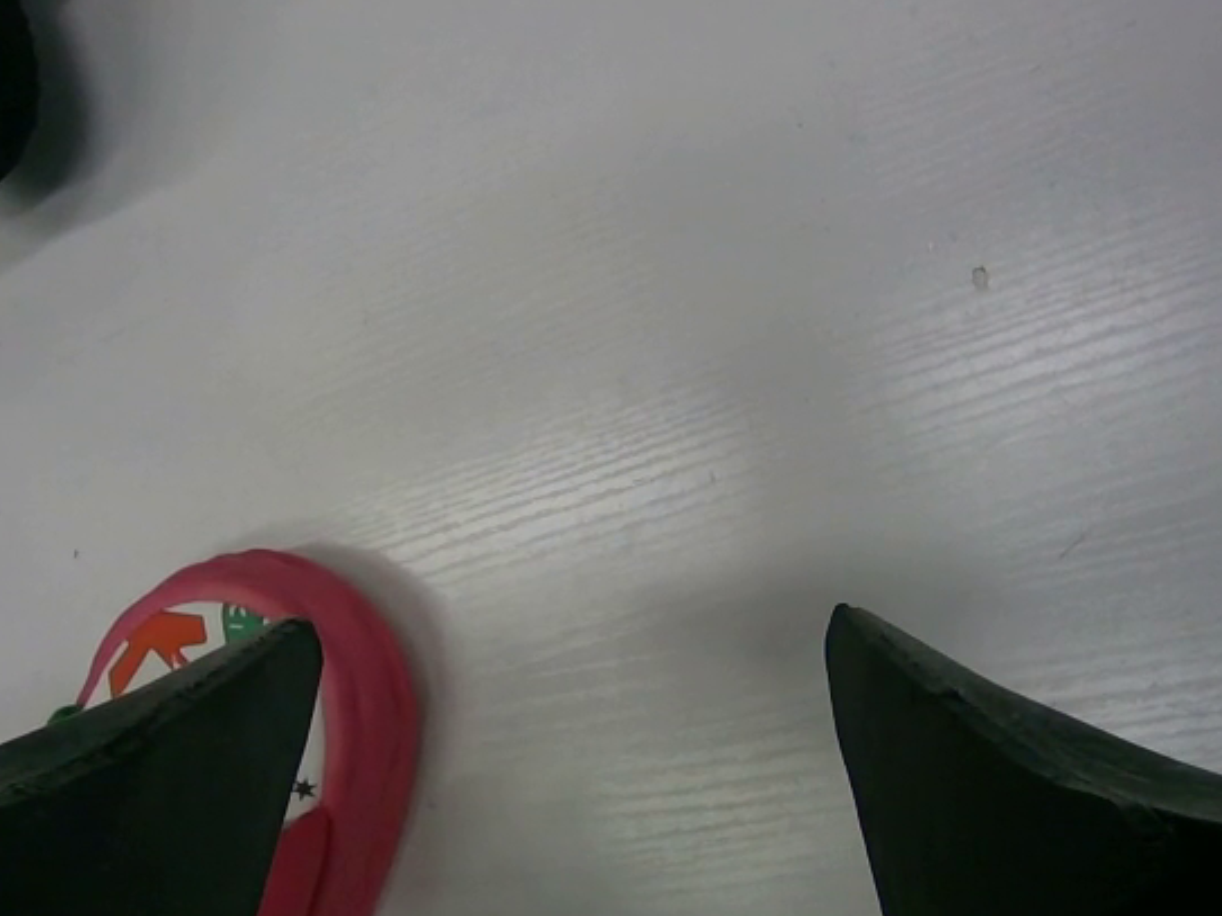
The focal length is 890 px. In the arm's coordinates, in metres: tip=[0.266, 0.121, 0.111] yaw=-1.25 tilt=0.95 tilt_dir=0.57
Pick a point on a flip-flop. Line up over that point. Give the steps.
Flip-flop: at (358, 761)
Spot straight below the gripper: (695, 604)
Offset right in the picture: about -0.089 m
Offset up in the picture: about -0.042 m
Picture right, in the arm's axes = (cos(yaw), sin(yaw)) = (cos(-1.25), sin(-1.25)) = (0.315, -0.949)
Picture up, in the arm's axes = (-sin(yaw), cos(yaw)) = (0.949, 0.315)
Move = offset right * picture right + offset up * picture up = -0.089 * (0.315, -0.949) + (-0.042) * (0.949, 0.315) = (-0.068, 0.071) m
Goal = tip + move = (0.266, 0.121) + (-0.068, 0.071) = (0.198, 0.192) m
Distance to move = sqrt((-0.068)^2 + 0.071^2) = 0.098 m
Already lined up (within 0.02 m)? 0.098 >= 0.02, so no
